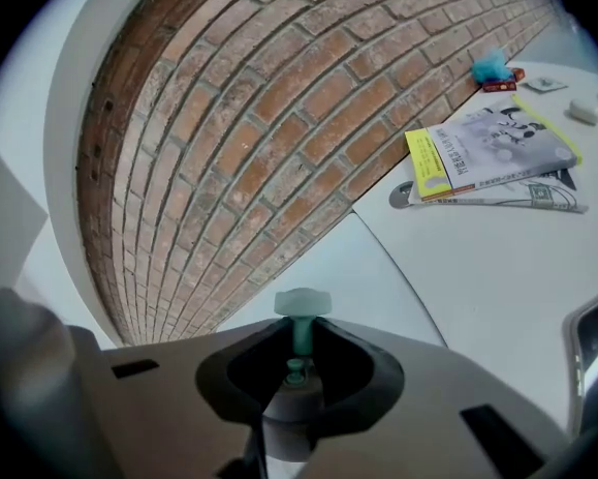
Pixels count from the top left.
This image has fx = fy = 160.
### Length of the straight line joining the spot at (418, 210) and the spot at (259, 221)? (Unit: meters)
Approx. 0.325 meters

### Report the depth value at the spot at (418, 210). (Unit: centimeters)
Approx. 21.2 centimeters

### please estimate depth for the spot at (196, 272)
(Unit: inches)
Approx. 17.6 inches

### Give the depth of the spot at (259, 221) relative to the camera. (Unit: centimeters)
Approx. 36.6 centimeters

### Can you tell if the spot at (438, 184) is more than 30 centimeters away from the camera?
No

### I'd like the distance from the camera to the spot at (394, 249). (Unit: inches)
Approx. 8.6 inches

